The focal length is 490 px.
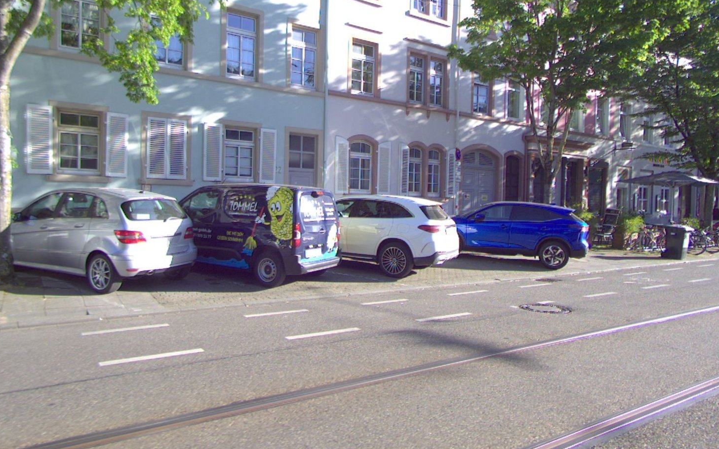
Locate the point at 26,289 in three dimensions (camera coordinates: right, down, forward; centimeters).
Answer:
(-508, 96, 708)

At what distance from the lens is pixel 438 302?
791 centimetres

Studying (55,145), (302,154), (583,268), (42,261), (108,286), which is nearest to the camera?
(108,286)

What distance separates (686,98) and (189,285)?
1782cm

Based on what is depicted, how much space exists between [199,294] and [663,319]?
6.60 metres

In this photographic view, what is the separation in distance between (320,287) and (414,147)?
11.7 m

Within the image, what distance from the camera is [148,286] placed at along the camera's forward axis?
8.07 m

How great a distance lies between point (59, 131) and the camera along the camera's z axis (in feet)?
38.0

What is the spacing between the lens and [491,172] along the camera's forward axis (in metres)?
21.2

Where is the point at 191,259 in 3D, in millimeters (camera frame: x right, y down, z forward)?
(-2999, 607, 8462)

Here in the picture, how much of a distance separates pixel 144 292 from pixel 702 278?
11446 millimetres

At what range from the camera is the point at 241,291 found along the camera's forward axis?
8.20 metres

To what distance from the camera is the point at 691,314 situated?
7.05 metres

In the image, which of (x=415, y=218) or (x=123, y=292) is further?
(x=415, y=218)

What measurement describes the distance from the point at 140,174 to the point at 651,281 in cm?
1225

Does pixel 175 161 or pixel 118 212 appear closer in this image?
pixel 118 212

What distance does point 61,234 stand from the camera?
7.67m

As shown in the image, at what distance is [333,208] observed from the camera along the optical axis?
9739mm

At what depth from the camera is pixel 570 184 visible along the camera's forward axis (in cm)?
2479

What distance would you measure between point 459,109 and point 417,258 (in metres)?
11.1

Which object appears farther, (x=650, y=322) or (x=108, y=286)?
(x=108, y=286)

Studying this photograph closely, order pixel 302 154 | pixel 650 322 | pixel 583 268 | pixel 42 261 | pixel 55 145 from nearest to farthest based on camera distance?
pixel 650 322
pixel 42 261
pixel 55 145
pixel 583 268
pixel 302 154

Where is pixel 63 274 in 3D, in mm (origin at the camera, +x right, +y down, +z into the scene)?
(-5373, 874, 8464)
